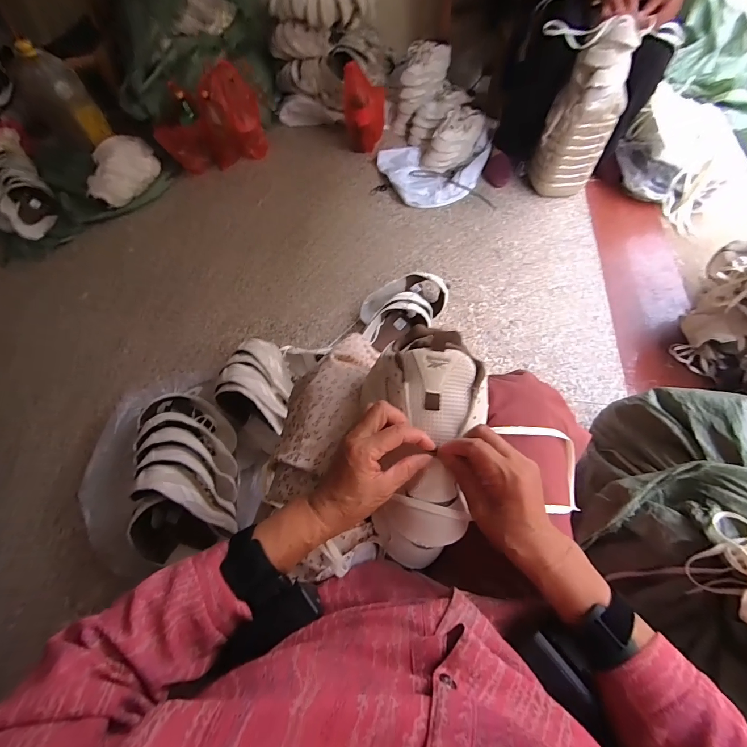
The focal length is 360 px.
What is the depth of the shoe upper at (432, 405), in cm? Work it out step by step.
Endpoints: (421, 325), (421, 568)
True span ≈ 26.0 cm
Span in pixels = 568 - 325 = 243 px
Depth = focal length * true span / span in pixels = 360 * 26.0 / 243 = 38.5 cm
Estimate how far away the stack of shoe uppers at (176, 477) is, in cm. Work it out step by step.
Endpoints: (169, 393), (165, 564)
True span ≈ 36.7 cm
Span in pixels = sqrt((169 - 165)^2 + (564 - 393)^2) = 171 px
Depth = focal length * true span / span in pixels = 360 * 36.7 / 171 = 77.3 cm
